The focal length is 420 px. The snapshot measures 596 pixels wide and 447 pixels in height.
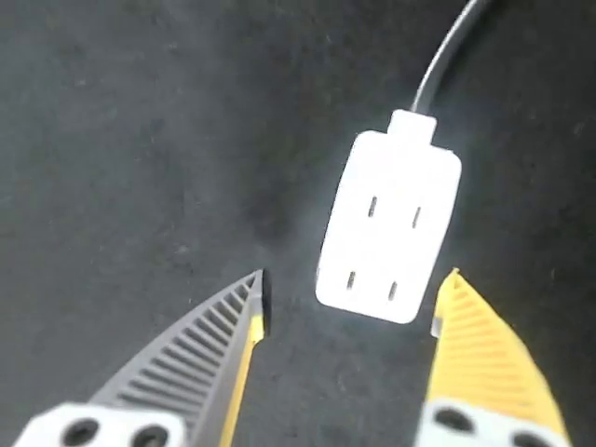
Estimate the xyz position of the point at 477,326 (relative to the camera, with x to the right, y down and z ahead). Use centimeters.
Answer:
(4.3, 2.5, 9.7)

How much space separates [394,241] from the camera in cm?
11.3

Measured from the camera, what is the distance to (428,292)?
0.14 metres

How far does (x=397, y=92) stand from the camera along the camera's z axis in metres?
0.12

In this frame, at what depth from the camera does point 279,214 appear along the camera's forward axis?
0.13m

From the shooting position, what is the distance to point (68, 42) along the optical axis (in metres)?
0.12

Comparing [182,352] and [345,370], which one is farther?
[345,370]

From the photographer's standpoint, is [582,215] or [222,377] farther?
[582,215]

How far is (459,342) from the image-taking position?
9.3 cm

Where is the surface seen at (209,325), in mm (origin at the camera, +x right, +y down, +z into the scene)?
(-19, 26, 101)

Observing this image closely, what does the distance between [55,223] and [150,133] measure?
0.05 meters

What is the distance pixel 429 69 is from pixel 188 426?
10.5cm

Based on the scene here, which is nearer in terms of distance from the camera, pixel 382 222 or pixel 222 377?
pixel 222 377

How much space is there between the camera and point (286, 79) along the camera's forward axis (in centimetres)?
12.2

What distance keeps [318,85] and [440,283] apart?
72mm

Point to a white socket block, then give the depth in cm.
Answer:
(391, 224), 11.3 cm

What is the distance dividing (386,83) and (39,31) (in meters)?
0.10

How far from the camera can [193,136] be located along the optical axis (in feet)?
0.42
